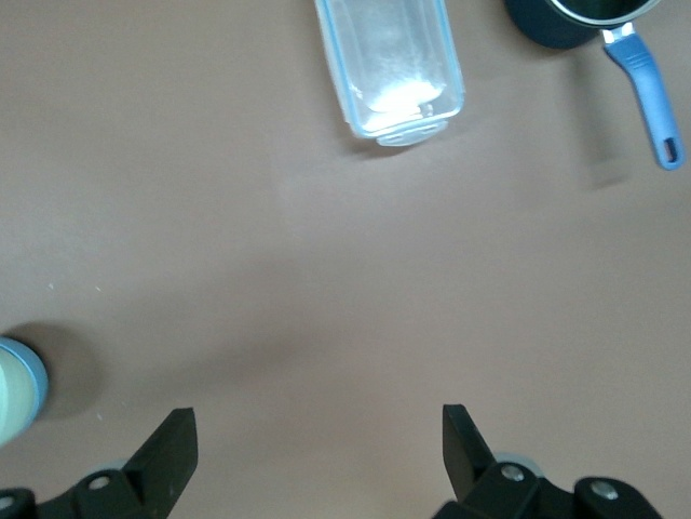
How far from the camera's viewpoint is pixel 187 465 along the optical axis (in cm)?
14.0

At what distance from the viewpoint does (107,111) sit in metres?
0.52

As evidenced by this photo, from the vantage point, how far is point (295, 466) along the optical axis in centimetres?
58.8

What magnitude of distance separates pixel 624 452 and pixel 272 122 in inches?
26.84

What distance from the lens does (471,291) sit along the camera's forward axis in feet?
1.87

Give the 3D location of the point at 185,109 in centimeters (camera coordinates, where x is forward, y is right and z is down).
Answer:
(52.2, -20.5, -19.0)

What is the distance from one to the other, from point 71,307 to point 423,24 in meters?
0.58

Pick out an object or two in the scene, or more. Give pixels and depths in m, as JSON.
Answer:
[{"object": "table", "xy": [316, 427], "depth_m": 0.583}, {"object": "blue bowl", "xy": [38, 378], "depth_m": 0.519}, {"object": "green bowl", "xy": [9, 395], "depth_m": 0.464}]

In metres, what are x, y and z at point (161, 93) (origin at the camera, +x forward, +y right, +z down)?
(0.518, -0.233, -0.209)

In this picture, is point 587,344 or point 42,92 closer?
point 42,92

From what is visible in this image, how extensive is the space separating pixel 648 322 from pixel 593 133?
27.7 cm

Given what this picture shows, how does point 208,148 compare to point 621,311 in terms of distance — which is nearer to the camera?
point 208,148

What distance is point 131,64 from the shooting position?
0.51m

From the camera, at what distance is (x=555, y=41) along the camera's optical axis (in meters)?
0.51

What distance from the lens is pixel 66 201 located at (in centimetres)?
53.1

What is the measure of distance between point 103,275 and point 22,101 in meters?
0.23

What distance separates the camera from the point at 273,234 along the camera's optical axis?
0.55 meters
